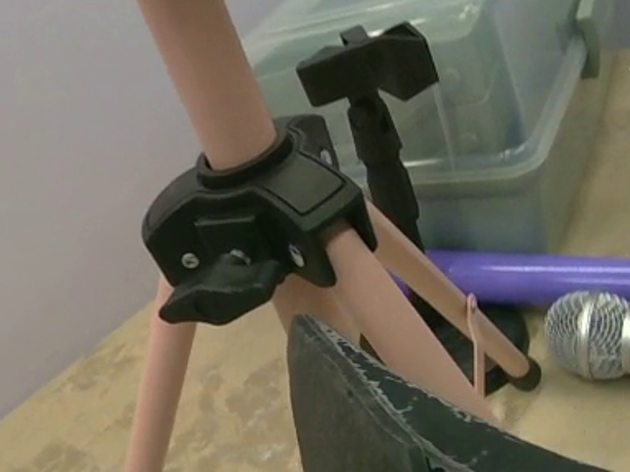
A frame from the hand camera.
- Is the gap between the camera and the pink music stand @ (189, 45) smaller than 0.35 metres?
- yes
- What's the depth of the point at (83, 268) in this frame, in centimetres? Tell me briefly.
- The point at (83, 268) lies at roughly 62.2 centimetres from the camera.
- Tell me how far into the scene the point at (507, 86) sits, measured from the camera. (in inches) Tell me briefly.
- From the lens, the point at (507, 86) is about 18.0 inches away.
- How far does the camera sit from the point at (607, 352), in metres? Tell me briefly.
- Along the camera's viewing axis, the point at (607, 352) is 0.429 metres out.
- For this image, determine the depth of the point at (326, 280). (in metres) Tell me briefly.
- Relative to the camera, the point at (326, 280) sits at a depth of 0.171 metres.
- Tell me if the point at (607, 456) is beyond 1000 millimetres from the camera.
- no
